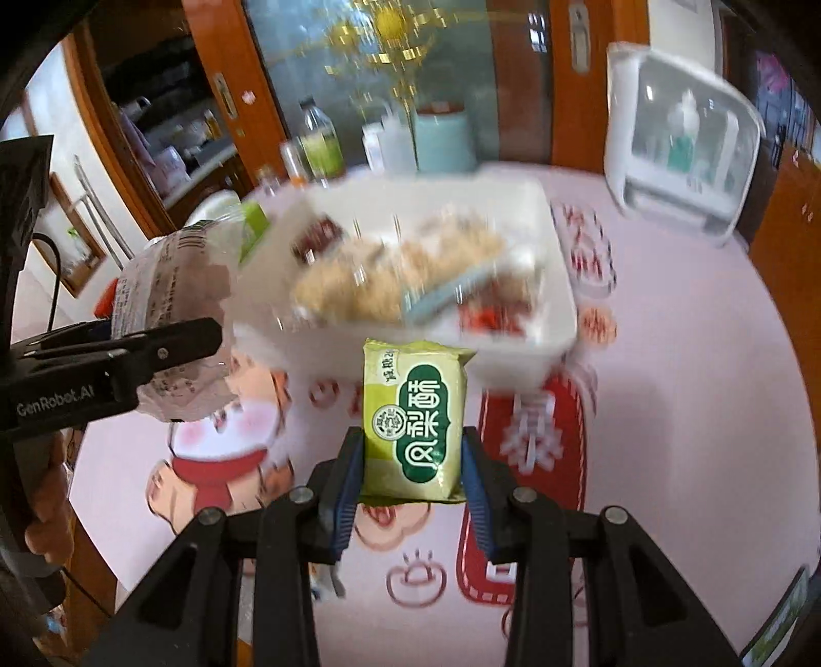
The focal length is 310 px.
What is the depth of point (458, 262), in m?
0.26
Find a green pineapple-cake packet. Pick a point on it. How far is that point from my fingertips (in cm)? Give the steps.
Where the fingertips would meet: at (414, 439), depth ≈ 12.9 cm
Green pineapple-cake packet: at (413, 426), depth ≈ 11.2 cm
Forward = object depth - fingertip depth = 11.2 - 12.9 = -1.7 cm
Right of the fingertips ≈ 0.0 cm
Down from the fingertips ≈ -1.0 cm
Total distance = √(forward² + right² + down²) = √((-1.7)² + 0.0² + (-1.0)²) = 2.0 cm
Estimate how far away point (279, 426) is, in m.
0.28
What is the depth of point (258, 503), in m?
0.24
